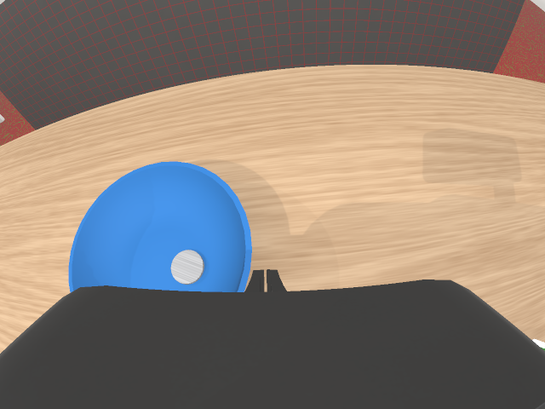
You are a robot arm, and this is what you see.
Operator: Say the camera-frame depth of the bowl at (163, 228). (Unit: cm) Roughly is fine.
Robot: 16 cm.
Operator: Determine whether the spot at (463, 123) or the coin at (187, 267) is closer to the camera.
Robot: The coin at (187, 267).
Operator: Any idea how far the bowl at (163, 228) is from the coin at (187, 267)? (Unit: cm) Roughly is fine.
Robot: 3 cm.
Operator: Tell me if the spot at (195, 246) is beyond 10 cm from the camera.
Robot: Yes.
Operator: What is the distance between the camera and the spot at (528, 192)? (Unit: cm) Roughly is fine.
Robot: 15 cm.
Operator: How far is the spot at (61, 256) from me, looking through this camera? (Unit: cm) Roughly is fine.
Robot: 17 cm.
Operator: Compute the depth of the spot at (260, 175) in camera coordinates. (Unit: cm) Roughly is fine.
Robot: 18 cm.
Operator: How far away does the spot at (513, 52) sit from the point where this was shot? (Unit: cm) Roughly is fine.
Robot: 145 cm.
